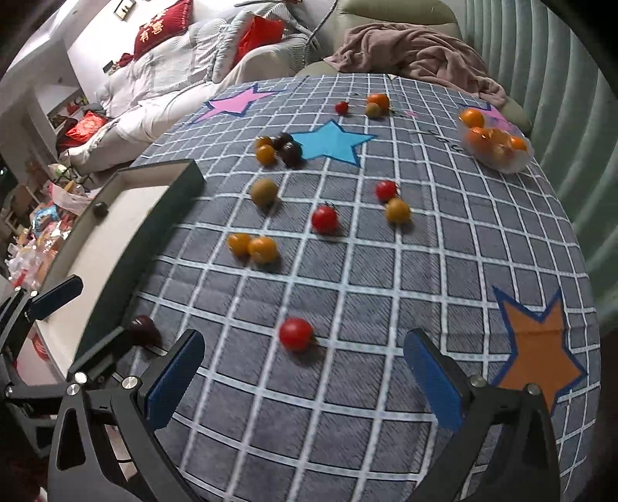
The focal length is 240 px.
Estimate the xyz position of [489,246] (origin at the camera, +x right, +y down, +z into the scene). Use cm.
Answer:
(17.0, -1.7, 16.9)

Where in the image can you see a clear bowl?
[498, 148]

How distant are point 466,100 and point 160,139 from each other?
701 millimetres

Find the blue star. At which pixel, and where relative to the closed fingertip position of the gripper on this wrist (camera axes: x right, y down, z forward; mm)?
[332, 142], offset (36, -192, 146)

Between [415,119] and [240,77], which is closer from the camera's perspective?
[415,119]

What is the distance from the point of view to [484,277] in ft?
0.509

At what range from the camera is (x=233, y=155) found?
294mm

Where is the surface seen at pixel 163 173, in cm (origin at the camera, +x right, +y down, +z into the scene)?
(-19.6, -12.8, 27.5)

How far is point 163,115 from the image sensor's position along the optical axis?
0.987m

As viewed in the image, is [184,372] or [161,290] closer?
[184,372]

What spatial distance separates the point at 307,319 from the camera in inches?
6.39

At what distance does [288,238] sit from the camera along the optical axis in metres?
0.202

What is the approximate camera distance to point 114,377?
0.488 ft

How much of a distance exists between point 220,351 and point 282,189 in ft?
0.547

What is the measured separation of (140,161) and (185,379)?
460 mm

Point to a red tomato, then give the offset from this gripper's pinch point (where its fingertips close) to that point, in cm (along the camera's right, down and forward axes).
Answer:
(296, 333), offset (-0.6, 0.6, 1.3)

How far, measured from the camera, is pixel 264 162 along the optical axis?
264 mm

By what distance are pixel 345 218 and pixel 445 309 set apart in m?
0.114

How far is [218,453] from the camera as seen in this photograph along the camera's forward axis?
0.116 metres

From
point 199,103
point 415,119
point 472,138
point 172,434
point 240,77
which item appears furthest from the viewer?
point 199,103
